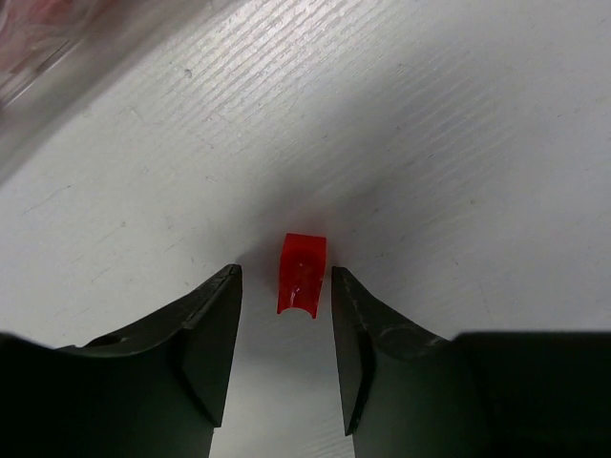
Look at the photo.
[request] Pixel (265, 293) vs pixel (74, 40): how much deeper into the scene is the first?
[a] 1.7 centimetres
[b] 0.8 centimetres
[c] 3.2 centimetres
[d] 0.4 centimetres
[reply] [c] 3.2 centimetres
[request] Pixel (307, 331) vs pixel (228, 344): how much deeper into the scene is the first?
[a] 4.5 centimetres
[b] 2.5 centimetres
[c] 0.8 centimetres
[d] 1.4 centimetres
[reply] [a] 4.5 centimetres
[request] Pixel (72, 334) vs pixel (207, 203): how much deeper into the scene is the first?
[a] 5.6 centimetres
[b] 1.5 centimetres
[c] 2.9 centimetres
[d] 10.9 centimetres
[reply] [c] 2.9 centimetres
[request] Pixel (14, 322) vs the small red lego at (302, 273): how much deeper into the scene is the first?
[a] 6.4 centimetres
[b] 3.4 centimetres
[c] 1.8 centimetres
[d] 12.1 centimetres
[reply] [b] 3.4 centimetres
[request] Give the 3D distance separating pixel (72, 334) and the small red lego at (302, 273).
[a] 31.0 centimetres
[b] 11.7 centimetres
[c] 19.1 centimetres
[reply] [b] 11.7 centimetres
